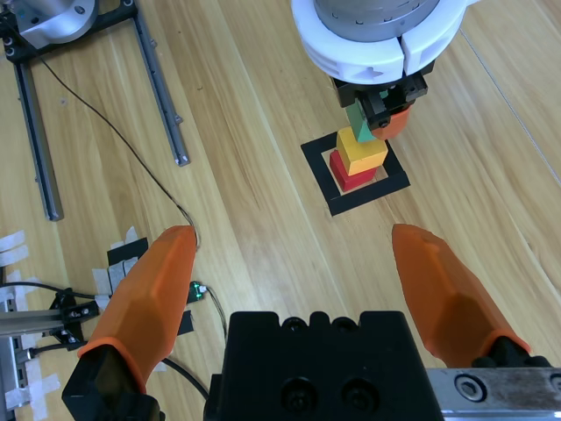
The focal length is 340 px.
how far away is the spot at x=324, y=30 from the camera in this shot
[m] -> 0.178
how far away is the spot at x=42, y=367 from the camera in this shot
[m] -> 0.419
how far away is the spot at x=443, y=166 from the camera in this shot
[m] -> 0.415
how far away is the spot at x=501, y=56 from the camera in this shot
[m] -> 0.436
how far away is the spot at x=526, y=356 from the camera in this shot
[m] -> 0.086
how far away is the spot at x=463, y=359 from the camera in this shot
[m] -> 0.100
